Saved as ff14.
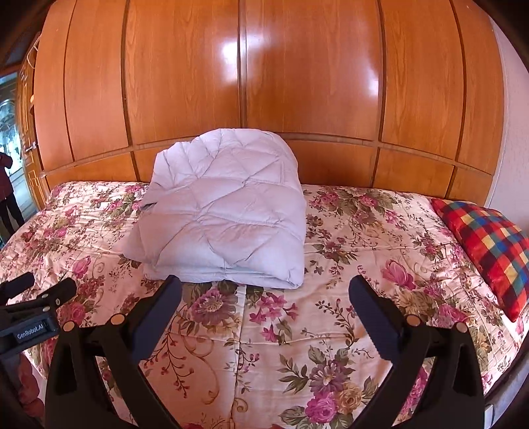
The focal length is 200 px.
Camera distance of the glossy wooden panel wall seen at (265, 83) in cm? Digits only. 44.3
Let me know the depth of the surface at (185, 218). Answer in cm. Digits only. 25.0
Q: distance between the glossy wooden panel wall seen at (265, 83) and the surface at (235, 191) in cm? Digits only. 35.5
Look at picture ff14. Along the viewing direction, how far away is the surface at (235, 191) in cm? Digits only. 29.0
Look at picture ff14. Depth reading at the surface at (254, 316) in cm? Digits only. 23.1
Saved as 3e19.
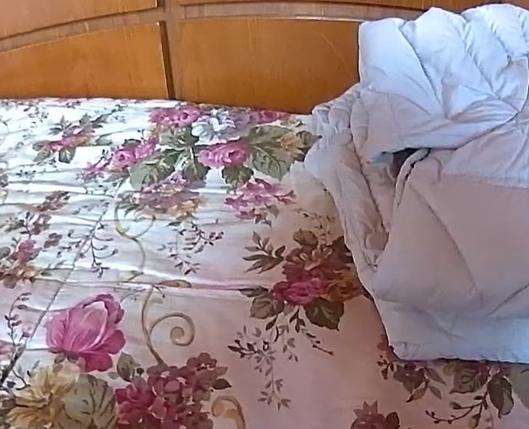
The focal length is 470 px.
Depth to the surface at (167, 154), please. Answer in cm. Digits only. 48.4
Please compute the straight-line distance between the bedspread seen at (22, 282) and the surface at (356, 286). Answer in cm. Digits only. 25.3
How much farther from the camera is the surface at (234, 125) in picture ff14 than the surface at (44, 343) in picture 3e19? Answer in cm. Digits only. 23.7
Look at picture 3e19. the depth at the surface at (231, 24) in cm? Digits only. 55.9
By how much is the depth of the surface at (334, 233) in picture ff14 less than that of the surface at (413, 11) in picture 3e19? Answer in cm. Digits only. 13.2
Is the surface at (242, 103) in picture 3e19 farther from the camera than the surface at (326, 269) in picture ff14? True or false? true
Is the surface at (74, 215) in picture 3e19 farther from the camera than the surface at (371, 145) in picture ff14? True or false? false
